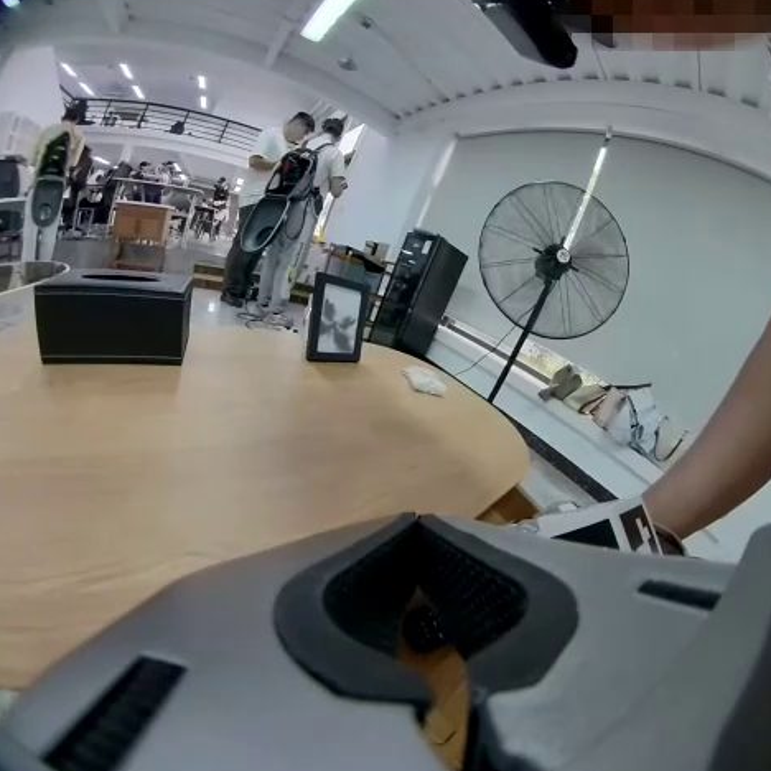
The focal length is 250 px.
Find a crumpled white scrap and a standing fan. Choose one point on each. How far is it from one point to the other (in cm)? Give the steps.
Crumpled white scrap: pixel (424, 381), depth ≈ 49.2 cm
Standing fan: pixel (554, 261), depth ≈ 104.0 cm
Offset across the image ≈ 90.0 cm
Depth offset = 104.0 − 49.2 = 54.8 cm
Total distance = √(offset across the image² + depth offset²) = √(90.0² + 54.8²) = 105.4 cm
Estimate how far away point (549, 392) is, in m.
1.484
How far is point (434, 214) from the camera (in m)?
2.479
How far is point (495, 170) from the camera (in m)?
1.918
